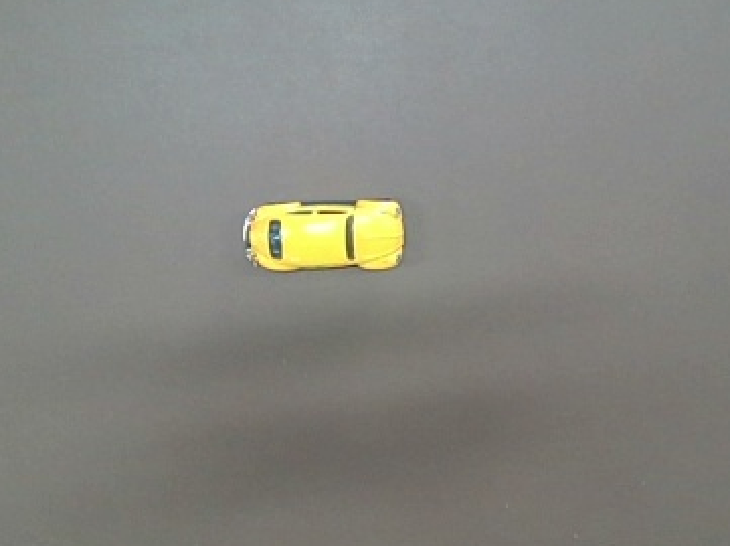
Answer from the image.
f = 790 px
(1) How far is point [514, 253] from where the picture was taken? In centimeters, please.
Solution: 56.3cm
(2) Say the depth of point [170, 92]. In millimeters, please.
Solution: 540mm
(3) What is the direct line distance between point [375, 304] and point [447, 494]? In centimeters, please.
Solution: 15.7cm
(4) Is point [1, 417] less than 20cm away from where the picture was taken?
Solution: no
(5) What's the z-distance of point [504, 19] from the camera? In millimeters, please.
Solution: 538mm
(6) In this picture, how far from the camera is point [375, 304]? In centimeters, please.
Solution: 56.7cm
